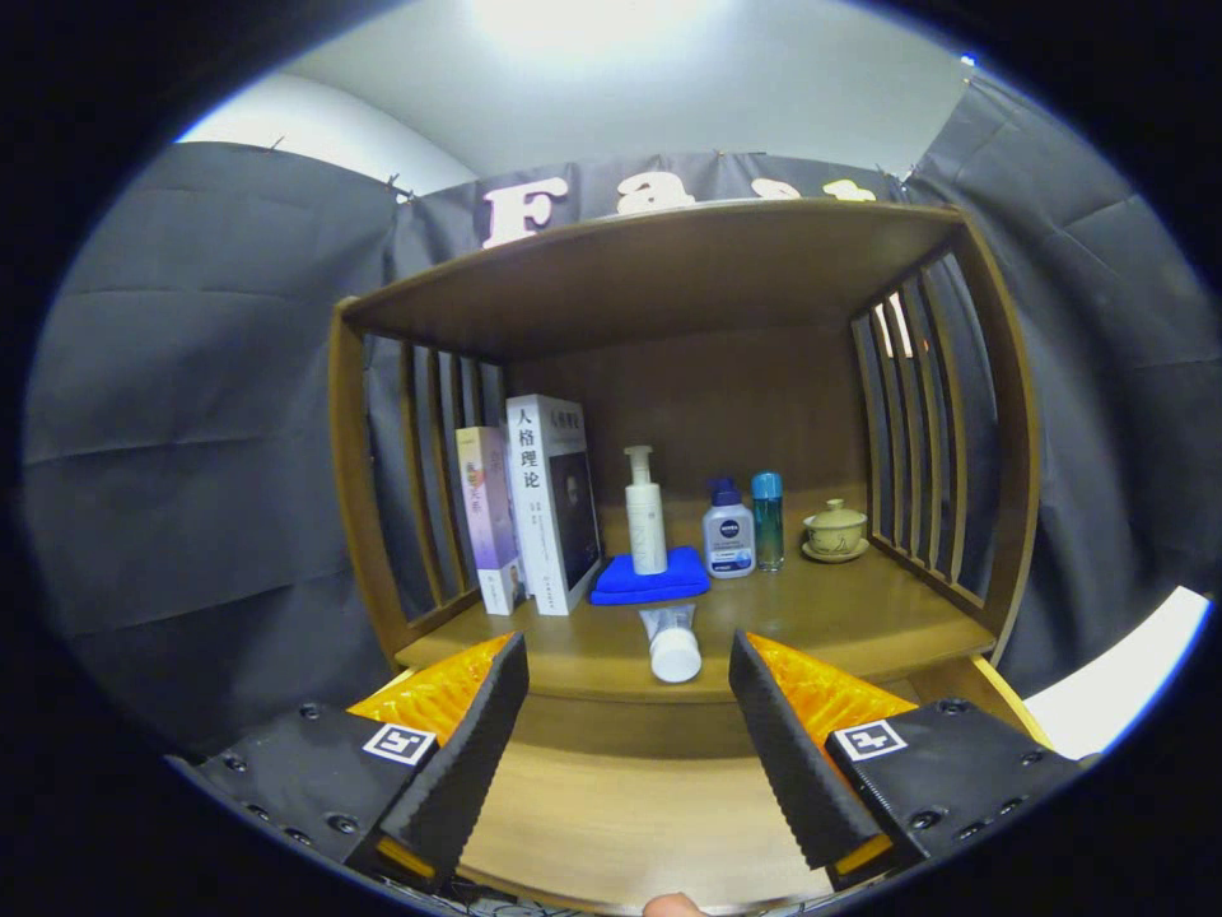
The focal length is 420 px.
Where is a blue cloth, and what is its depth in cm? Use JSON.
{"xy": [684, 581], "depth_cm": 45.0}
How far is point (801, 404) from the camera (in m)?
0.56
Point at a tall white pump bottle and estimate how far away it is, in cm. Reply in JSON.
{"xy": [644, 513], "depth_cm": 50.3}
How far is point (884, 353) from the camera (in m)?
0.42
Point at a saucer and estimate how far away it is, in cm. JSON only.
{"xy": [831, 558], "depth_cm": 47.6}
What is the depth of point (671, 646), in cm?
27.6
